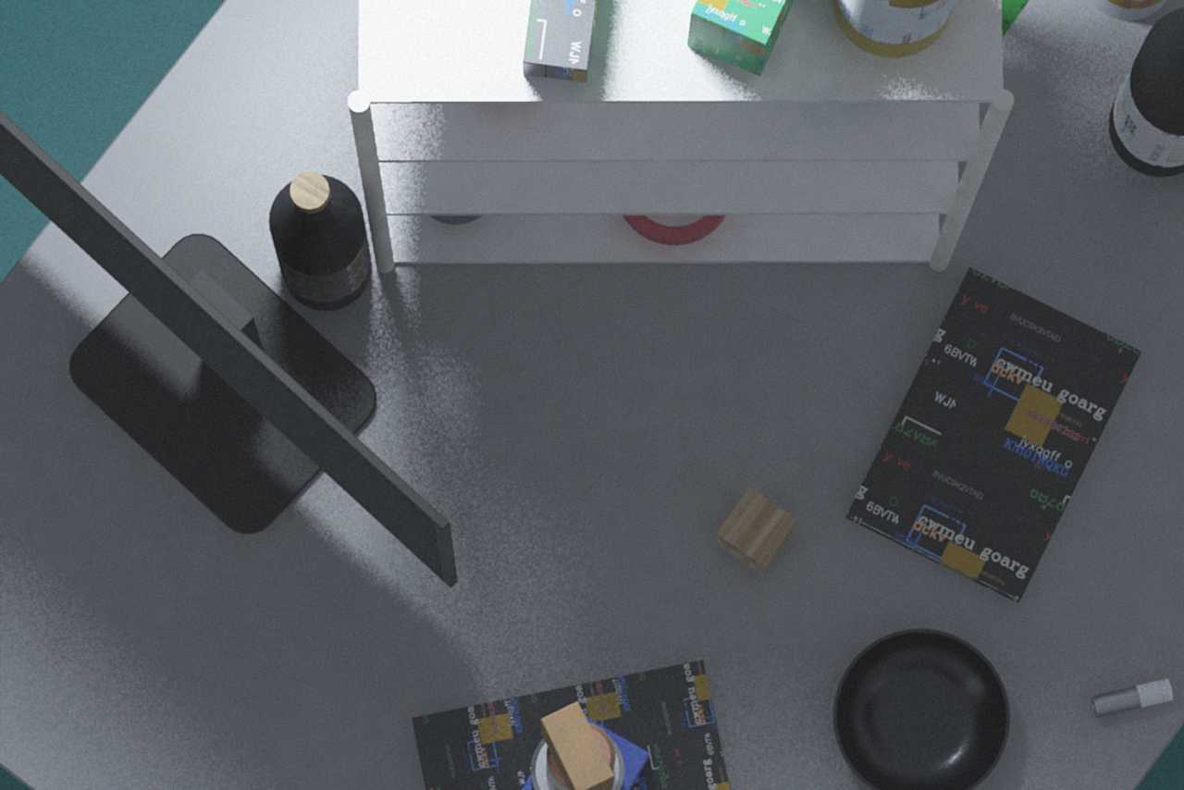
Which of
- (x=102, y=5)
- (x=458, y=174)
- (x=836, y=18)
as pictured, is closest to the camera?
(x=836, y=18)

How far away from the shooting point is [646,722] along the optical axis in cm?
406.1

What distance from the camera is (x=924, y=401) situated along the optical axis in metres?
4.102

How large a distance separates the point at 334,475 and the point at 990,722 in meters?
0.577

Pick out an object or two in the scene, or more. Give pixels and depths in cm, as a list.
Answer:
- book [993,435]: 409.7 cm
- monitor [216,378]: 410.9 cm

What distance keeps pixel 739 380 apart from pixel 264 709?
479mm

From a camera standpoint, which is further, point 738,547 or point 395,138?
point 738,547

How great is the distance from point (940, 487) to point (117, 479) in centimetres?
68.1

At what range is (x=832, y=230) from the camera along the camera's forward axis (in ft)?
13.572

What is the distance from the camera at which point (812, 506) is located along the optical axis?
4.106 metres

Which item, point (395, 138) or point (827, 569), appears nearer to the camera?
point (395, 138)

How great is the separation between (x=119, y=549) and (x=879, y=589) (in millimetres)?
628

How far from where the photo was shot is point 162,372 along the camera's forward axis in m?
4.110

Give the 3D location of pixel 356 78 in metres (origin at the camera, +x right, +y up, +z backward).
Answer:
(-0.198, 0.266, -4.165)

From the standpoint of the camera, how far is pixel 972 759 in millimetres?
4057

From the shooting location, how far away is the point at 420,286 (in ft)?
13.565

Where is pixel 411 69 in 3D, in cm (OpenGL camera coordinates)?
(-13.0, 23.4, -355.9)

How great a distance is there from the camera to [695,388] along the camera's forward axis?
412.2 centimetres
